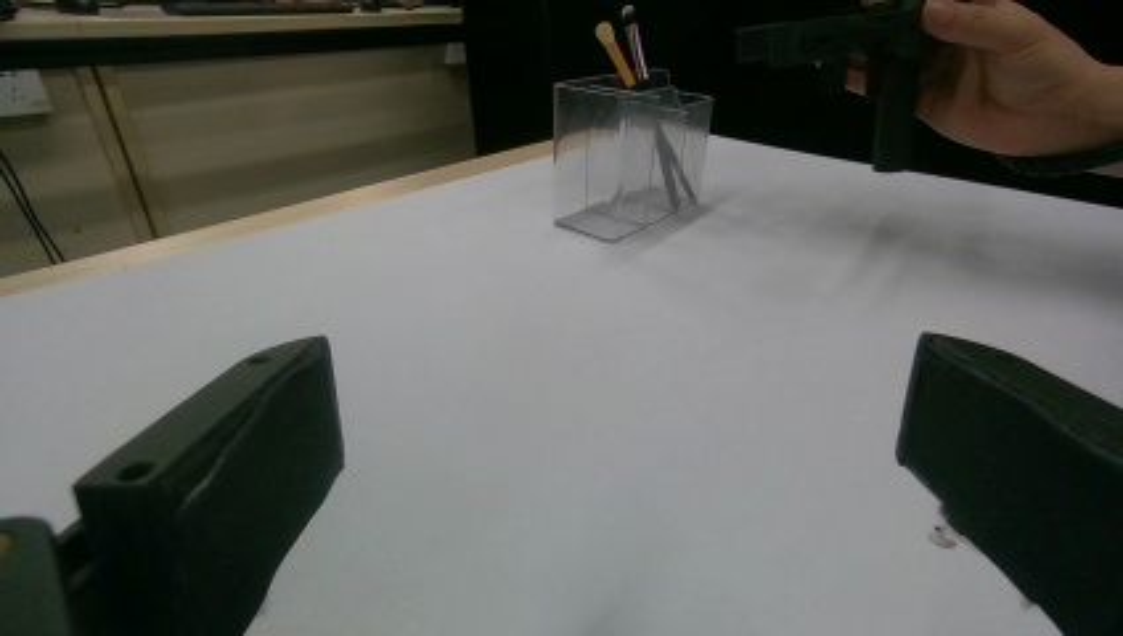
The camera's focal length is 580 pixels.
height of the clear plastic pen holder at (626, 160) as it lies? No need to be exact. Approximately 4 inches
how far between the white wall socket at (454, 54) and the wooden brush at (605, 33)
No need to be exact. Approximately 62 inches
